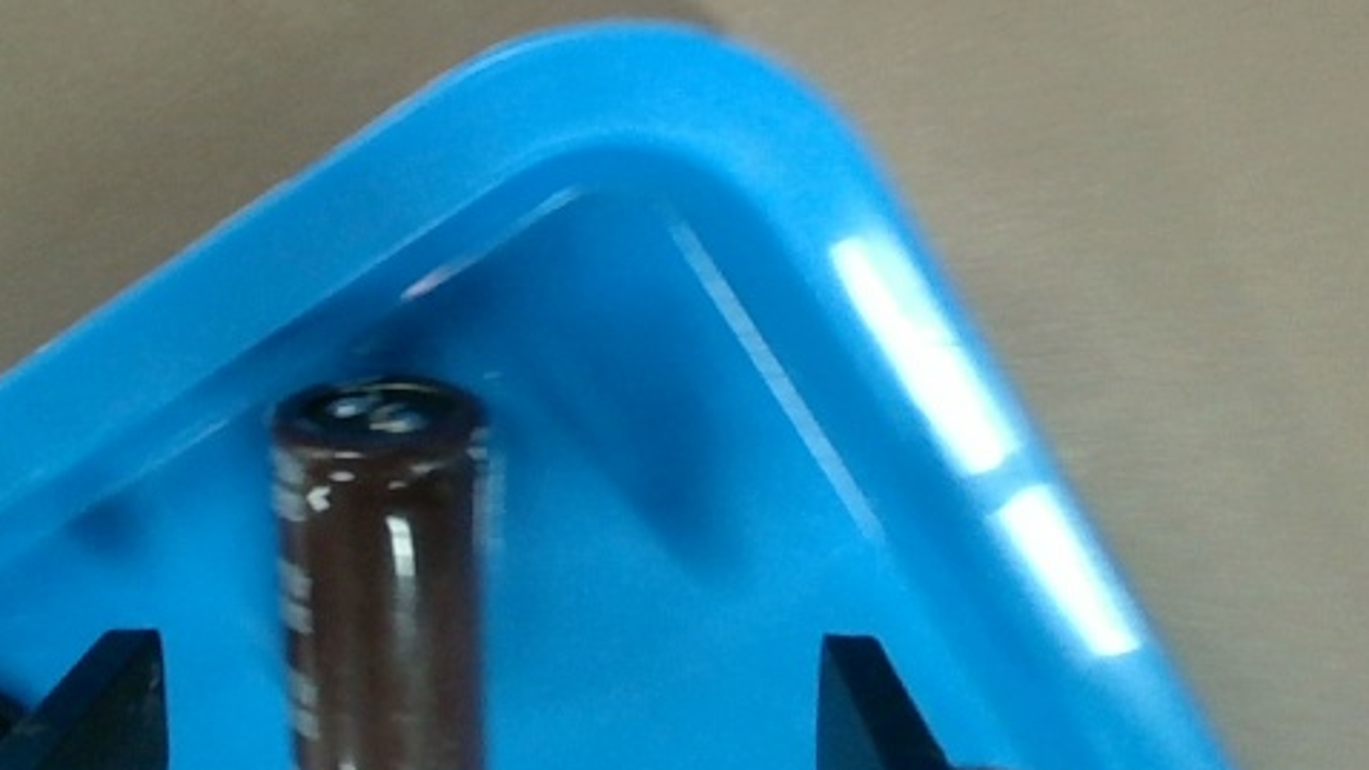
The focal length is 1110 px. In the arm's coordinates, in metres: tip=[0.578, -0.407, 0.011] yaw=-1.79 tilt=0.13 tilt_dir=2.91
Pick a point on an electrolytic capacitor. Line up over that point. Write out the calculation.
Electrolytic capacitor: at (382, 608)
Going straight down, the gripper lands at: (492, 695)
Error right in the image ≈ -0.012 m
Error up in the image ≈ 0.024 m
Image right, in the arm's axes = (cos(yaw), sin(yaw)) = (cos(-1.79), sin(-1.79)) = (-0.217, -0.976)
Image up, in the arm's axes = (-sin(yaw), cos(yaw)) = (0.976, -0.217)
Move = error right × image right + error up × image up = -0.012 × (-0.217, -0.976) + 0.024 × (0.976, -0.217) = (0.026, 0.007) m
Goal = tip + move = (0.578, -0.407) + (0.026, 0.007) = (0.604, -0.400) m
Length of the move = √(0.026² + 0.007²) = 0.027 m
Lined up already (within 0.02 m)? 0.027 ≥ 0.02, so no
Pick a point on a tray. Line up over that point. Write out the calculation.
Tray: at (895, 322)
Going straight down, the gripper lands at: (492, 695)
Error right in the image ≈ 0.051 m
Error up in the image ≈ 0.063 m
Image right, in the arm's axes = (cos(yaw), sin(yaw)) = (cos(-1.79), sin(-1.79)) = (-0.217, -0.976)
Image up, in the arm's axes = (-sin(yaw), cos(yaw)) = (0.976, -0.217)
Move = error right × image right + error up × image up = 0.051 × (-0.217, -0.976) + 0.063 × (0.976, -0.217) = (0.050, -0.063) m
Goal = tip + move = (0.578, -0.407) + (0.050, -0.063) = (0.628, -0.470) m
Length of the move = √(0.050² + (-0.063)²) = 0.080 m
Lined up already (within 0.02 m)? 0.080 ≥ 0.02, so no
